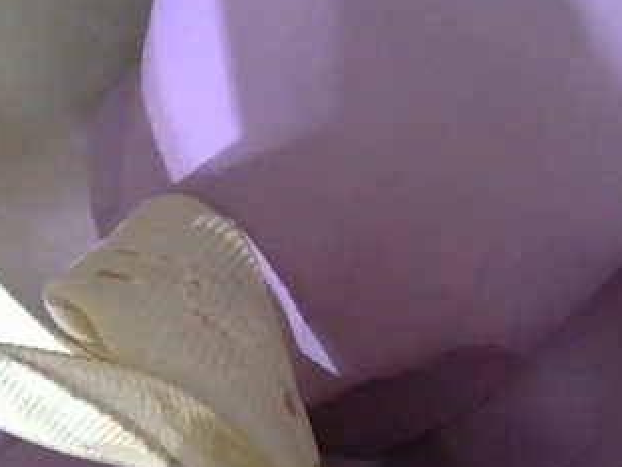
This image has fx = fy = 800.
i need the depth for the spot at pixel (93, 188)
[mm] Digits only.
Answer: 115
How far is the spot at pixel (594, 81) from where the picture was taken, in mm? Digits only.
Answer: 63
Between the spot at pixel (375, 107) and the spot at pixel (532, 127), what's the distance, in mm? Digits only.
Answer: 13
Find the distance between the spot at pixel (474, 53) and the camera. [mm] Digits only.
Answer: 65
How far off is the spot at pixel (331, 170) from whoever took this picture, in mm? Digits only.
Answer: 74
